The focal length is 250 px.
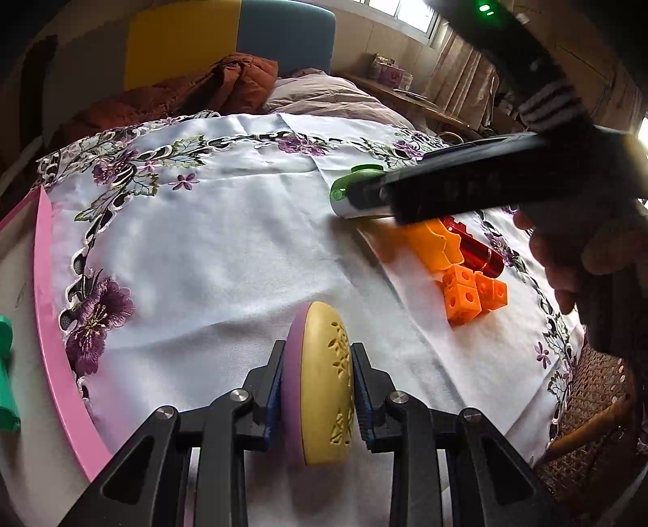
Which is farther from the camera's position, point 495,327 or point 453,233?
point 453,233

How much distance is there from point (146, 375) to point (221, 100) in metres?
0.580

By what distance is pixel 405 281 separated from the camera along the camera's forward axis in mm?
175

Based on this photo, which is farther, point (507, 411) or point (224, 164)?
point (224, 164)

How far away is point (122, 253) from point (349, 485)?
0.190 meters

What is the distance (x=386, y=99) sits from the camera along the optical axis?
2.468 ft

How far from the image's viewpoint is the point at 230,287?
0.138 meters

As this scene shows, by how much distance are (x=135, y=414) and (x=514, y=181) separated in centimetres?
18.2

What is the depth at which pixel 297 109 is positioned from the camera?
1.504 feet

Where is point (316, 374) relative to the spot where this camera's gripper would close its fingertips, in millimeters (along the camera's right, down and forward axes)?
(0, -3, -48)

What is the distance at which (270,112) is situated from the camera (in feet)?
1.556

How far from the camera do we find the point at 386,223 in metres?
0.212

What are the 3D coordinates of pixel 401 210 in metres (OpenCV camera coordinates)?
(0.033, -0.029, 0.092)

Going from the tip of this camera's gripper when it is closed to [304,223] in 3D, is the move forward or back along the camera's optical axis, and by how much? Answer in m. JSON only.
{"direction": "forward", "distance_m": 0.057}

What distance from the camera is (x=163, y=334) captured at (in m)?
0.110

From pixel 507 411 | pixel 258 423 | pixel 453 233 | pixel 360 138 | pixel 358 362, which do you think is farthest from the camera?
pixel 360 138

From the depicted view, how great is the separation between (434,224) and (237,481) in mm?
214

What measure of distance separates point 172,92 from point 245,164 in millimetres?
482

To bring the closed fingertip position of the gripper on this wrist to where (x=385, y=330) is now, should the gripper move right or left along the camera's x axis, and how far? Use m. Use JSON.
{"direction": "right", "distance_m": 0.041}

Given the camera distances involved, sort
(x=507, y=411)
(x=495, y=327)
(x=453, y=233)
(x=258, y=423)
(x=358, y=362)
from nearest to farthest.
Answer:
(x=258, y=423)
(x=358, y=362)
(x=507, y=411)
(x=495, y=327)
(x=453, y=233)

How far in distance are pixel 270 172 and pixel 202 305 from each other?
15.4 cm

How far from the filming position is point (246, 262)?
0.500 feet

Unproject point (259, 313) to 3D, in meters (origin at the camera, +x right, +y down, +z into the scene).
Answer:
(-0.032, 0.016, 0.133)

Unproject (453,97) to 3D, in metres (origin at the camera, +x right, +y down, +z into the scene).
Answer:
(0.862, -1.183, 1.079)

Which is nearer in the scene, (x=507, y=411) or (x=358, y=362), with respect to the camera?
(x=358, y=362)

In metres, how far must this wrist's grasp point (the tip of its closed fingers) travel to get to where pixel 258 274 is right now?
0.057

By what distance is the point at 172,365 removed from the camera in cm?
10.3
